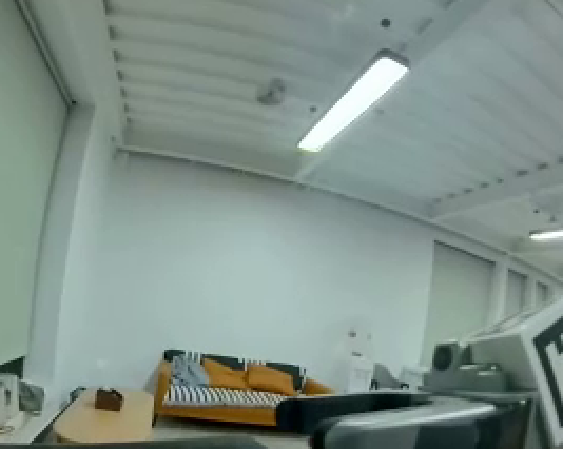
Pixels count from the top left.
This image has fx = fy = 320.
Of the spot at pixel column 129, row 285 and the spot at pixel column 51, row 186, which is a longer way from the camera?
spot at pixel column 129, row 285
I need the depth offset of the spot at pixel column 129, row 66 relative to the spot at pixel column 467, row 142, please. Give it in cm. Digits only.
-64
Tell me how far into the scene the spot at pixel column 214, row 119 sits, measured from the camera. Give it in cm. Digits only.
320
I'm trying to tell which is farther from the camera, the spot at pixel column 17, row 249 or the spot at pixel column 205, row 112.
spot at pixel column 205, row 112
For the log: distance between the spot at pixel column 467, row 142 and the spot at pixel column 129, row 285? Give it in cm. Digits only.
359
